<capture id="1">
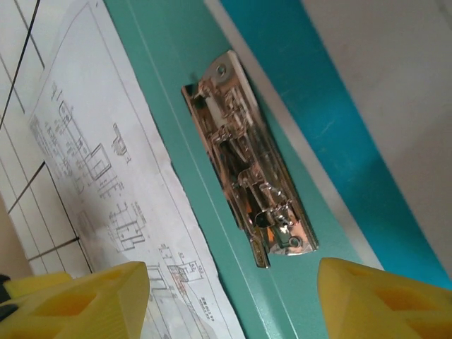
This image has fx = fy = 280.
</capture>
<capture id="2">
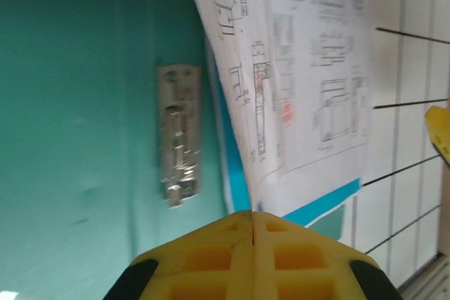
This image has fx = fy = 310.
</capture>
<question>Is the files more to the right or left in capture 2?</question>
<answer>right</answer>
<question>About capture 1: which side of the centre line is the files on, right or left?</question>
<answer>left</answer>
